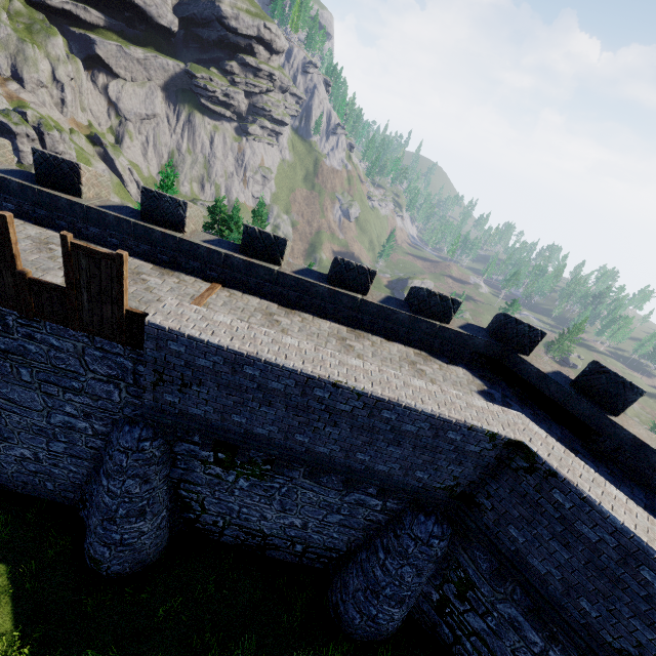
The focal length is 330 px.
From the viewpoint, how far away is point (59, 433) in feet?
30.1

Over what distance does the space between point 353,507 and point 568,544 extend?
5230 mm

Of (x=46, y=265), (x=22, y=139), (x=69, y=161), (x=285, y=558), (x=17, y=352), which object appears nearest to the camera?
(x=17, y=352)

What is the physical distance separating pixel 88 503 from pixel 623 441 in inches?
621

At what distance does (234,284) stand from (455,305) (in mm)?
6953

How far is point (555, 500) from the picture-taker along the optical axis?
6703 mm

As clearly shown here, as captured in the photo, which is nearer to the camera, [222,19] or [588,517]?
[588,517]

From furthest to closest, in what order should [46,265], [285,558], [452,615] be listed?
[285,558] > [452,615] > [46,265]

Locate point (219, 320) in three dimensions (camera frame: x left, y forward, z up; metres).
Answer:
(2.31, 7.01, 0.16)

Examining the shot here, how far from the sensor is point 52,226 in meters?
9.72

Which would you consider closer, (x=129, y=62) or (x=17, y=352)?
(x=17, y=352)

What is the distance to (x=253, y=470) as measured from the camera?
9.25 meters

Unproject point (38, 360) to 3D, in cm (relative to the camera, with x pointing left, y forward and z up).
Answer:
(687, 778, -77)

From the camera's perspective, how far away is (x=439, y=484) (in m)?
8.00

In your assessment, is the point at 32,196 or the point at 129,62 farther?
the point at 129,62

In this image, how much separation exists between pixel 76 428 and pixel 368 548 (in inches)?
361

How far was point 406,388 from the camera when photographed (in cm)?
715

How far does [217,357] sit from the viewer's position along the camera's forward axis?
21.7ft

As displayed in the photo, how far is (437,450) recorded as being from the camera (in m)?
7.39

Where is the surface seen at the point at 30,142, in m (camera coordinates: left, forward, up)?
(36.45, 40.16, 22.65)

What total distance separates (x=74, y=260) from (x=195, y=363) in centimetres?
296

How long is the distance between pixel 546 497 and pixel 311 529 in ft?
22.9

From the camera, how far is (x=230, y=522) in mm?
10828
